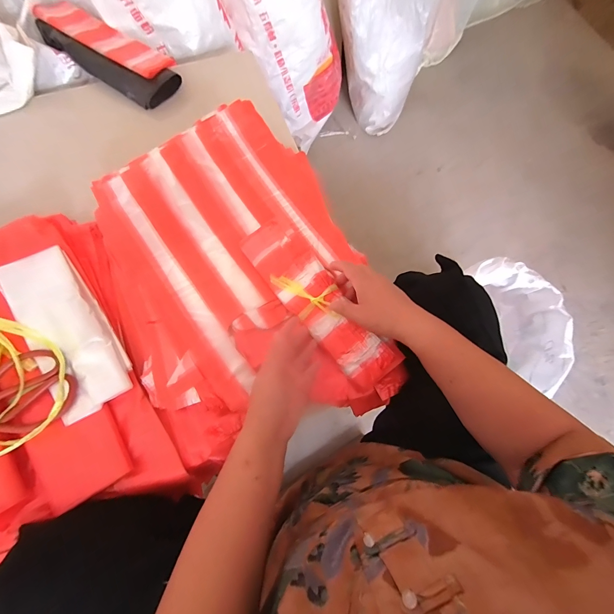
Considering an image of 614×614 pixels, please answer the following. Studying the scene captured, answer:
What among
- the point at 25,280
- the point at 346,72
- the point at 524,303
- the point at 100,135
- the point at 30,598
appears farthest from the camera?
the point at 346,72

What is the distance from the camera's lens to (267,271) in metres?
0.49

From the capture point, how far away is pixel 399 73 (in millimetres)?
1008

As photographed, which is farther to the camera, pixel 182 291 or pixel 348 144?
pixel 348 144

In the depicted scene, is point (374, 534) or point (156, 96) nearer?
point (374, 534)

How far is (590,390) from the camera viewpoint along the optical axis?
0.92 meters

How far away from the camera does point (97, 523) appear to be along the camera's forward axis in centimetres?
43.7

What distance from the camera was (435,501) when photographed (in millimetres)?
287

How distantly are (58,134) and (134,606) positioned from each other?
31.93 inches

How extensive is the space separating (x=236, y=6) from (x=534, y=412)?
1048mm

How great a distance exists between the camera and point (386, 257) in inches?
40.67

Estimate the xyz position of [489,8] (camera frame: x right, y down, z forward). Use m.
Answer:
(0.797, -1.306, 1.343)

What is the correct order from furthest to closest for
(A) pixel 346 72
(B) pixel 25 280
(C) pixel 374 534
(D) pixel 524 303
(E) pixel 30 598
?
(A) pixel 346 72, (D) pixel 524 303, (B) pixel 25 280, (E) pixel 30 598, (C) pixel 374 534

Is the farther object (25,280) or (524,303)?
(524,303)

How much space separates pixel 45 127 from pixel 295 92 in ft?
2.16

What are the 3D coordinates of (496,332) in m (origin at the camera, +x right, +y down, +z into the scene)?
(0.305, 0.042, 0.495)

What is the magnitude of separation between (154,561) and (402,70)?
1.39 meters

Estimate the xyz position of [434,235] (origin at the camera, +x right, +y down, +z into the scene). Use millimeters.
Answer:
(406, -229, 978)

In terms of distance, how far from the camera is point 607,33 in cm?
130.2

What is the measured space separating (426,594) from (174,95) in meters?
0.87

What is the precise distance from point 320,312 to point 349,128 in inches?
38.64

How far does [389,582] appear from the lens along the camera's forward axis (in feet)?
0.74

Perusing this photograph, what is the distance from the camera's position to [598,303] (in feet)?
3.30
